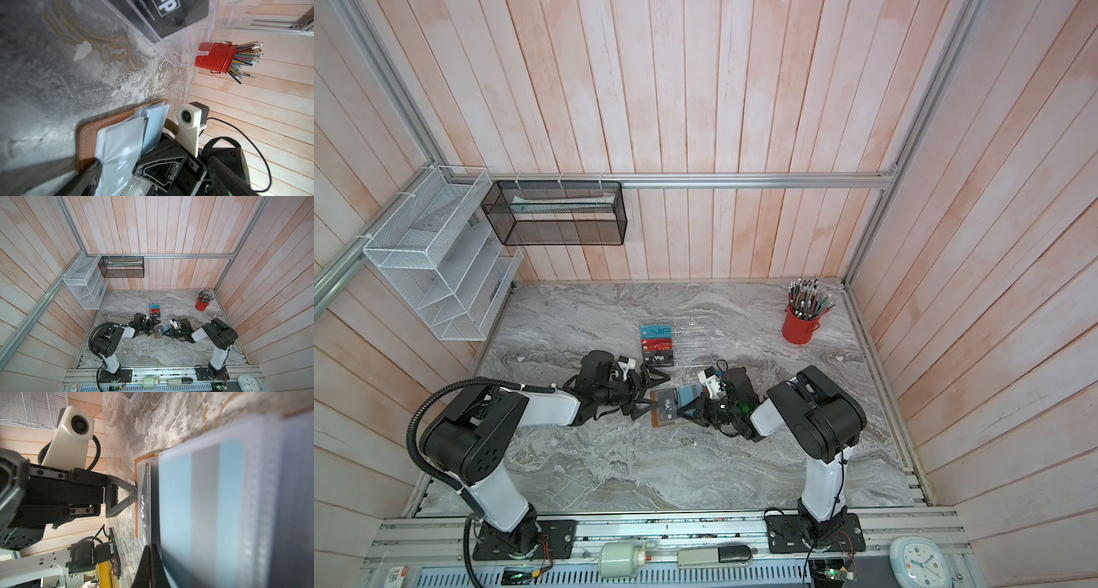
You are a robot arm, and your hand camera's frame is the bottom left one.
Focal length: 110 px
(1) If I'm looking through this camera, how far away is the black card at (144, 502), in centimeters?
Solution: about 11.8 cm
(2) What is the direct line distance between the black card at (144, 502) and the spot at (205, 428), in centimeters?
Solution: about 8.3 cm
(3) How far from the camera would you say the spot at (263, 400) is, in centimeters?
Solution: about 3.7 cm
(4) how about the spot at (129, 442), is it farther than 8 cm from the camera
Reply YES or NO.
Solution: YES
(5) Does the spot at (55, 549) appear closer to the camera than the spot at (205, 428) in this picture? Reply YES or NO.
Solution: NO
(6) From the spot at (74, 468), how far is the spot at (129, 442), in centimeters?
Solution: about 8.6 cm
